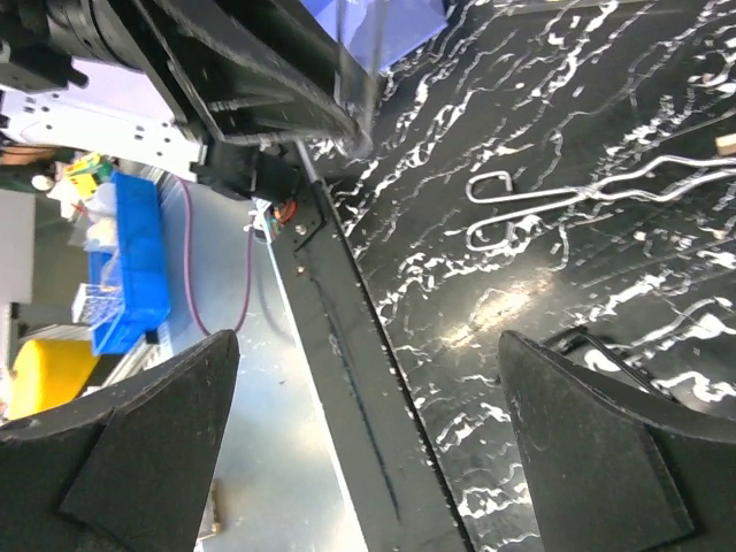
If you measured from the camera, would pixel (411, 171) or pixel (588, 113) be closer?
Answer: pixel (588, 113)
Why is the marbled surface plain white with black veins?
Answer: It's actually black with white veins.
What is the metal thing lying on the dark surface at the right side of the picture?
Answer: A pair of wire tongs
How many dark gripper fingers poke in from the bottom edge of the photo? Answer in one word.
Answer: Two
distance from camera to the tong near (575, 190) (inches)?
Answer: ~14.8 in
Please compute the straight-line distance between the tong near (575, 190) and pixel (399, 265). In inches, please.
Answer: ~7.8 in
